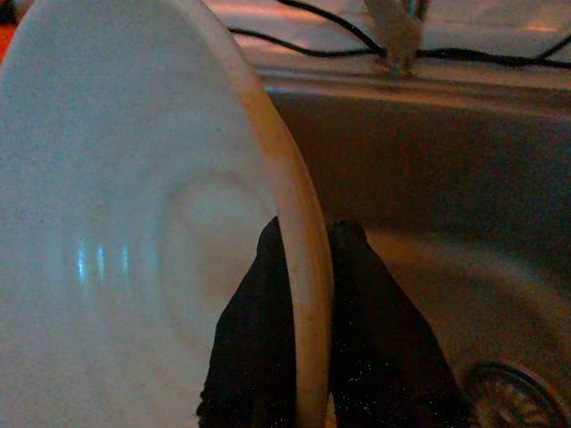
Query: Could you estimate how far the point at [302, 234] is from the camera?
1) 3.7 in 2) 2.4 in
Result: 2)
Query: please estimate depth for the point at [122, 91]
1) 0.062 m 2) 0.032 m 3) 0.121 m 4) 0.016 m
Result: 3)
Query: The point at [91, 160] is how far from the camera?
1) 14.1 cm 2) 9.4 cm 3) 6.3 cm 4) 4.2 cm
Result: 1)
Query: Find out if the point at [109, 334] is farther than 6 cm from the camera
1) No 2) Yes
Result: 2)
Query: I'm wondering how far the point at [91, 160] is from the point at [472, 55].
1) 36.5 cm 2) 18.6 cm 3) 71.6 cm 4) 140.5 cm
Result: 1)
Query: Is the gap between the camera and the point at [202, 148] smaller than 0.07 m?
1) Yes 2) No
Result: 2)
